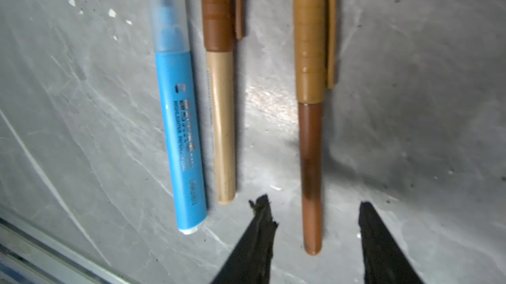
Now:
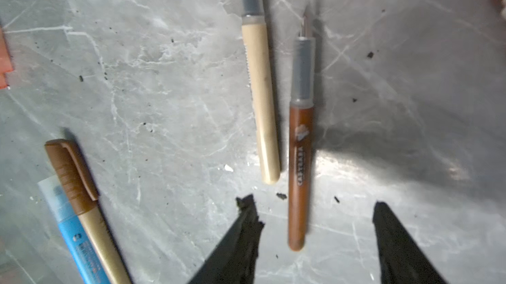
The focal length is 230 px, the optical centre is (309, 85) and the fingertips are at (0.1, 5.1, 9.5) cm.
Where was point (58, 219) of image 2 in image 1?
[159, 48]
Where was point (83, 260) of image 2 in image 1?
[178, 127]
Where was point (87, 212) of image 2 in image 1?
[222, 53]
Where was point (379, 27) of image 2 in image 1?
out of view
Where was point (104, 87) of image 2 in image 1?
out of view
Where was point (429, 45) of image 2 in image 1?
out of view
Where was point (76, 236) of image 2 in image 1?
[178, 87]
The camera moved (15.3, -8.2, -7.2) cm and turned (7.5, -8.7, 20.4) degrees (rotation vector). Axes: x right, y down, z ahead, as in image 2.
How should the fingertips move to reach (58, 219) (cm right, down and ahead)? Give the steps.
Same point in image 1: (159, 48)
Lens distortion: small
Without the rotation = (159, 48) rotated by (-7.5, 8.7, -20.4) degrees = (206, 124)
Shift in x = 206 - 58 = 148 px
Pixels from centre = 206 - 309 = -103 px
Depth = (focal length * move right - pixels from centre * move ahead) / shift = (230 * 15.3 - (-103) * (-7.2)) / 148 = (3519 - 741.6) / 148 = 2777.4 / 148 = 18.8 cm
Right of the camera ≈ -20.6 cm
Down from the camera ≈ 10.3 cm
Offset = (right, down, depth) - fingertips = (-20.6, 10.3, 18.8) - (0.1, 5.1, 9.5) = (-20.7, 5.2, 9.3) cm
Would closing now pinch that exact spot? no
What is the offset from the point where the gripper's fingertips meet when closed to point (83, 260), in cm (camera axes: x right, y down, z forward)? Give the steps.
Same point in image 1: (178, 127)
Lens distortion: small
Without the rotation = (178, 127) rotated by (-7.5, 8.7, -20.4) degrees = (243, 191)
Shift in x = 243 - 83 = 160 px
Pixels from centre = 243 - 309 = -66 px
Depth = (focal length * move right - pixels from centre * move ahead) / shift = (230 * 15.3 - (-66) * (-7.2)) / 160 = (3519 - 475.2) / 160 = 3043.8 / 160 = 19.0 cm
Right of the camera ≈ -18.7 cm
Down from the camera ≈ 13.5 cm
Offset = (right, down, depth) - fingertips = (-18.7, 13.5, 19.0) - (0.1, 5.1, 9.5) = (-18.8, 8.4, 9.5) cm
Would closing now pinch that exact spot? no
